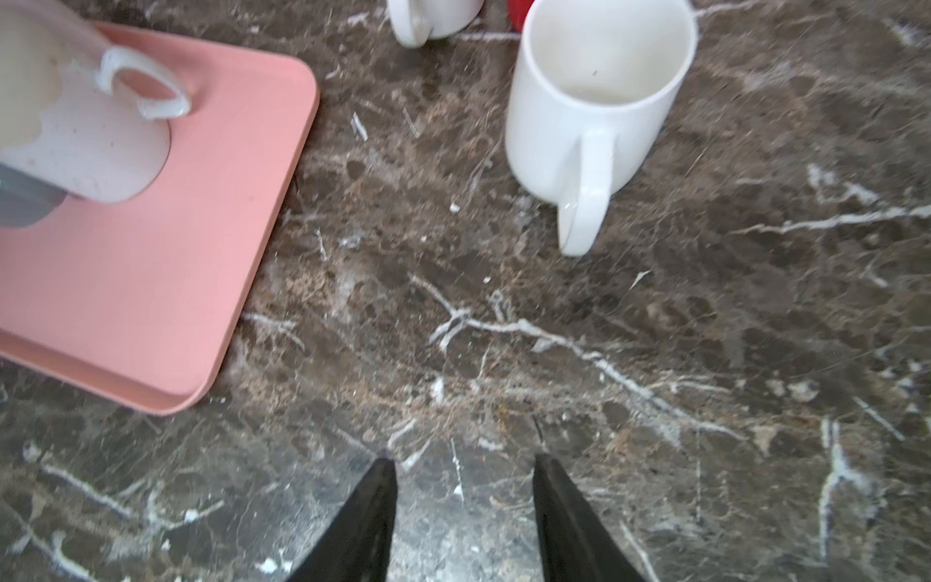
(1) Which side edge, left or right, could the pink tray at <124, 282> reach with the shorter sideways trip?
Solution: left
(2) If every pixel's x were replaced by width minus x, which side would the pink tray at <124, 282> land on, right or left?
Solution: right
